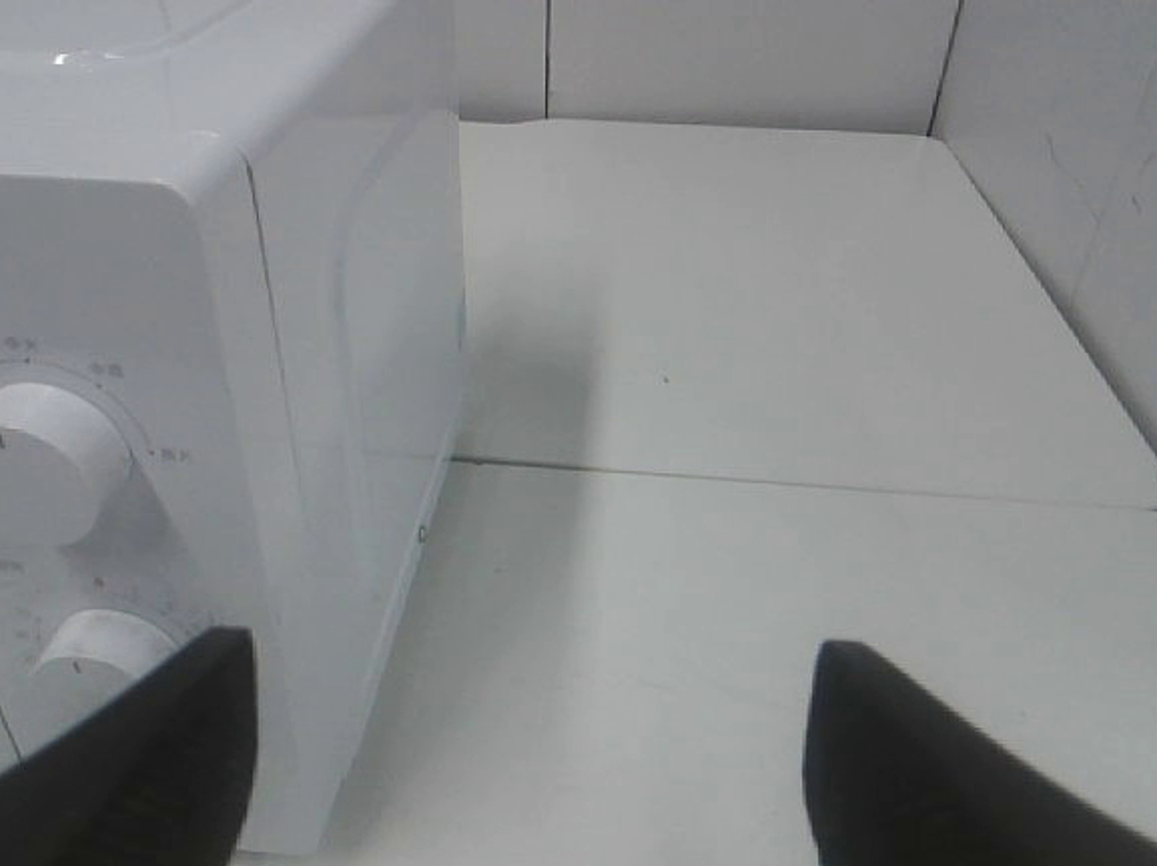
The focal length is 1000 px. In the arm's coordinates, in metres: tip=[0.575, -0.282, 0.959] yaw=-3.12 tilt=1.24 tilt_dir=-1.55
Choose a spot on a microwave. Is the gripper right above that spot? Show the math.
Microwave: pixel (183, 289)
Going straight down, the gripper lands: below the image
Gap right in the image ≈ -0.076 m
Gap up in the image ≈ 0.119 m
Image right, in the arm's axes = (cos(yaw), sin(yaw)) = (cos(-3.12), sin(-3.12)) = (-1.000, -0.022)
Image up, in the arm's axes = (-sin(yaw), cos(yaw)) = (0.022, -1.000)
Move = gap right × image right + gap up × image up = -0.076 × (-1.000, -0.022) + 0.119 × (0.022, -1.000) = (0.079, -0.117) m
Goal = tip + move = (0.575, -0.282) + (0.079, -0.117) = (0.654, -0.399) m
Length of the move = √(0.079² + (-0.117)²) = 0.141 m
Lined up (within 0.02 m)? 0.141 ≥ 0.02, so no
